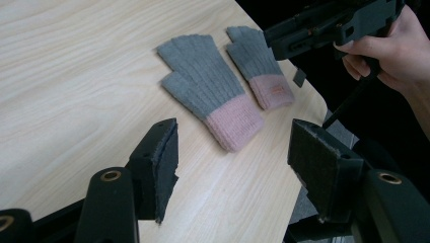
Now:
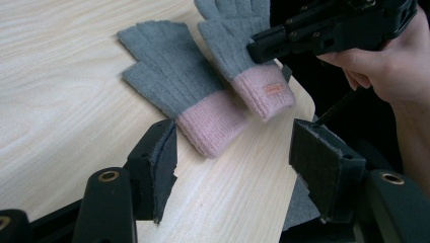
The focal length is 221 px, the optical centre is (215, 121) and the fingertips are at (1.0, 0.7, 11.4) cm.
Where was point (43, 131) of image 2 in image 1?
[107, 128]
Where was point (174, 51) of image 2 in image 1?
[202, 61]
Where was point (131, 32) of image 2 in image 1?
[167, 46]
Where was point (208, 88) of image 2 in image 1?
[230, 93]
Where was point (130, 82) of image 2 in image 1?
[168, 89]
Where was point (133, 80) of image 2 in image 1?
[170, 87]
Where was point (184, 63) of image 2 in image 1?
[210, 71]
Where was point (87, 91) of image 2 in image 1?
[136, 96]
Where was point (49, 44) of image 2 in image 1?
[107, 59]
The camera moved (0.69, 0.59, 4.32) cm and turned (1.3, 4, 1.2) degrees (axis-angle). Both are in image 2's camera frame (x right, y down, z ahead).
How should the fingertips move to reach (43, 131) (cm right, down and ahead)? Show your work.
Same point in image 1: (107, 128)
Lens distortion: small
Without the rotation = (107, 128) rotated by (-1.3, -4, -1.2) degrees = (87, 136)
Parallax in x = 87 − 43 = 44 px
Pixels from centre = 87 − 215 = -128 px
Depth = (focal length × move right − pixels from centre × move ahead) / parallax = (221 × 0.69 − (-128) × 4.32) / 44 = (152.49 − (-552.96)) / 44 = 705.45 / 44 = 16.0 cm
Right of the camera = (x − centre x) × depth / focal length = (43 − 215) × 16.0 / 221 = -12.5 cm
Down from the camera = (y − centre y) × depth / focal length = (131 − 121) × 16.0 / 221 = 0.7 cm
From the fingertips = (right, down, depth) − fingertips = (-12.5, 0.7, 16.0) − (1.0, 0.7, 11.4) = (-13.5, 0.0, 4.6) cm
Would the fingertips close on that exact spot? no
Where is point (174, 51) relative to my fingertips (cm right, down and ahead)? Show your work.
Same point in image 1: (202, 61)
Lens distortion: small
Without the rotation = (202, 61) rotated by (-1.3, -4, -1.2) degrees = (185, 66)
Parallax in y = 66 − 51 = 15 px
Pixels from centre = 66 − 121 = -55 px
Depth = (focal length × move down − pixels from centre × move ahead) / parallax = (221 × 0.59 − (-55) × 4.32) / 15 = (130.39 − (-237.6)) / 15 = 367.99 / 15 = 24.5 cm
Right of the camera = (x − centre x) × depth / focal length = (174 − 215) × 24.5 / 221 = -4.5 cm
Down from the camera = (y − centre y) × depth / focal length = (51 − 121) × 24.5 / 221 = -7.8 cm
From the fingertips = (right, down, depth) − fingertips = (-4.5, -7.8, 24.5) − (1.0, 0.7, 11.4) = (-5.5, -8.5, 13.1) cm
Would the fingertips close on that exact spot? no
